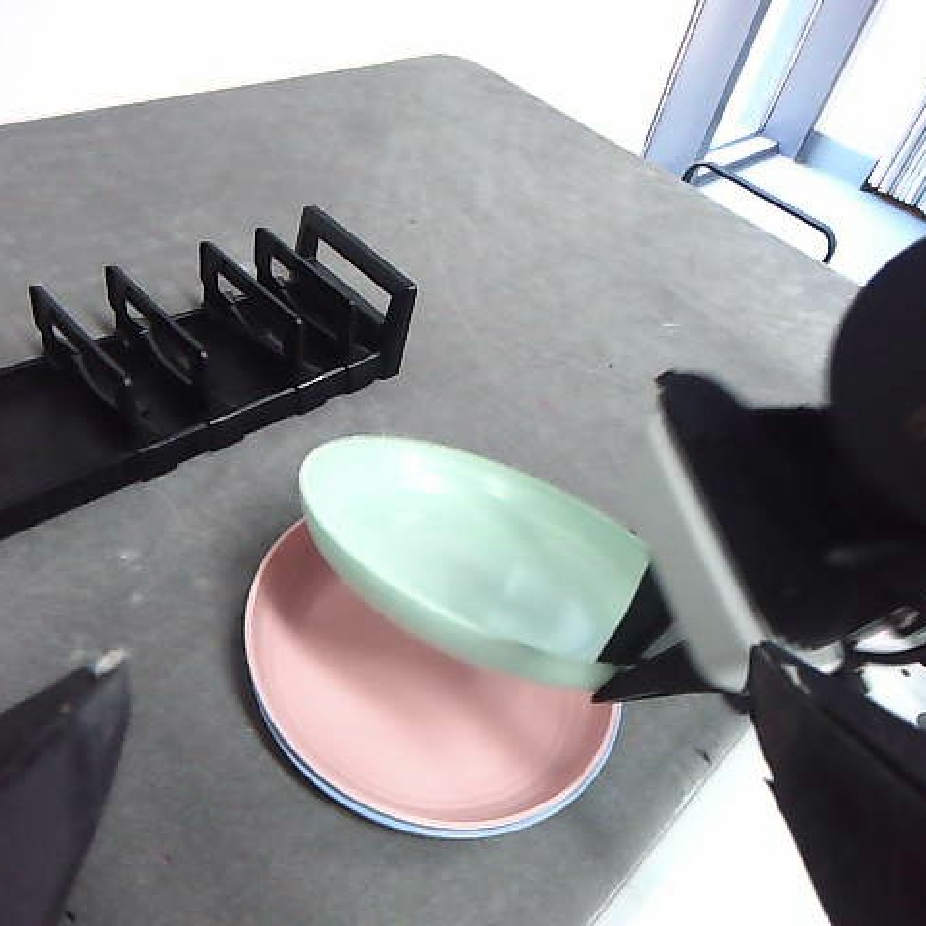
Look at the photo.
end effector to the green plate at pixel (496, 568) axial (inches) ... 12.2
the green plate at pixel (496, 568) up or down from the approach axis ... down
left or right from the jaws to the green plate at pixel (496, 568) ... right
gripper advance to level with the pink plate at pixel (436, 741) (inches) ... 10.4
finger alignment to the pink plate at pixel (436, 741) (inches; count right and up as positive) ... -0.1, -8.6
